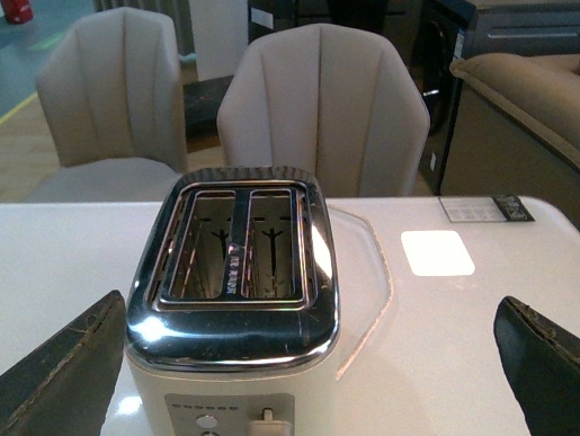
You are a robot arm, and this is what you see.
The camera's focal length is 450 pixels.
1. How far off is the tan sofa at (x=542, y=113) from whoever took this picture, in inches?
51.0
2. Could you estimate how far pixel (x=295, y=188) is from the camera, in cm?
43.2
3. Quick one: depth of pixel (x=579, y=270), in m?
0.630
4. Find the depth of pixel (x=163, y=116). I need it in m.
1.379
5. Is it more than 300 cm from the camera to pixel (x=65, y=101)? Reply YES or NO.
NO
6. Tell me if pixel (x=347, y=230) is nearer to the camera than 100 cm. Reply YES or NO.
YES
